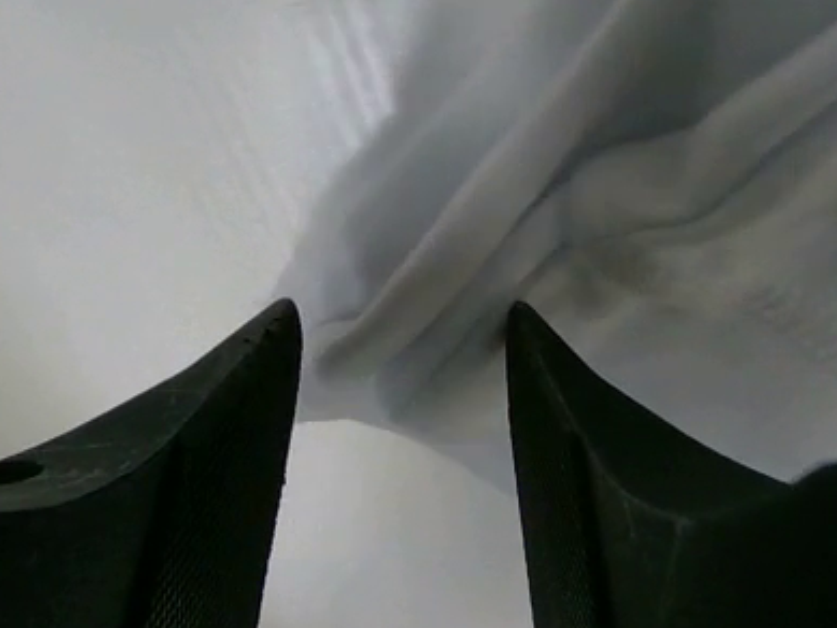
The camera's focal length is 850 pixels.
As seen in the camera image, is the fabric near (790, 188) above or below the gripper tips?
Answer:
Above
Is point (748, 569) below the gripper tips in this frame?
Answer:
Yes
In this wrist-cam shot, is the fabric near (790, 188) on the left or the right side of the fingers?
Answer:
Right
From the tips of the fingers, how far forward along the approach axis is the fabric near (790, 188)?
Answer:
1.3 cm
